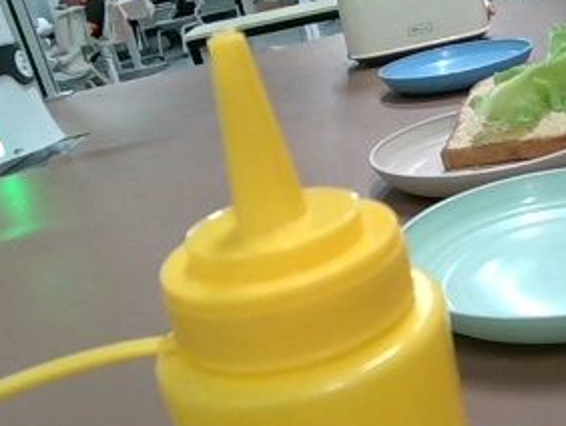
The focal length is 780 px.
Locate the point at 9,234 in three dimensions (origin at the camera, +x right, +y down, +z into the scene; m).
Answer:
(-0.251, 0.022, 0.786)

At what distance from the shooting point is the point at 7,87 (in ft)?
3.675

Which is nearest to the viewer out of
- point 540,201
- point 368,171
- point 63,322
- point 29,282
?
point 540,201

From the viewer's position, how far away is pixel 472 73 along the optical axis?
0.882 metres

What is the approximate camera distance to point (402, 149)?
0.672 metres

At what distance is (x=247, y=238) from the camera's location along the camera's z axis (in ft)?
0.327

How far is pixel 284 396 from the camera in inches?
3.85

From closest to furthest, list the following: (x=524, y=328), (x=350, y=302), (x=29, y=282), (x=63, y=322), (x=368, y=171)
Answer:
(x=350, y=302) → (x=524, y=328) → (x=63, y=322) → (x=29, y=282) → (x=368, y=171)

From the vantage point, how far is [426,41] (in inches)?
47.89

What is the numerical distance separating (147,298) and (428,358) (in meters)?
0.447

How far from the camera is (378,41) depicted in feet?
3.998

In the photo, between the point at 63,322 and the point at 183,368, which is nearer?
the point at 183,368

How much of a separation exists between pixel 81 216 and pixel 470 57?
549 mm

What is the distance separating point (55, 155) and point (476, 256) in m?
0.783

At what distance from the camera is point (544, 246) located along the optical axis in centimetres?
43.1

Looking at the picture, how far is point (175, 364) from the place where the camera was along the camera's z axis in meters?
0.108

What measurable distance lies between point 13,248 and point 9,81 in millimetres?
450

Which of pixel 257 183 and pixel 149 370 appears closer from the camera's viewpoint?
pixel 257 183

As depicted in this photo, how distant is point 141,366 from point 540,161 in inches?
11.26

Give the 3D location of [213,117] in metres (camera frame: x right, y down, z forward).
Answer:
(-0.090, -0.129, 1.117)

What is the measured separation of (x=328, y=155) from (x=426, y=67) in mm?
339

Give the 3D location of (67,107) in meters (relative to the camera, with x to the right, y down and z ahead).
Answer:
(-0.391, -0.193, 1.561)

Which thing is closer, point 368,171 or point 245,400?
point 245,400
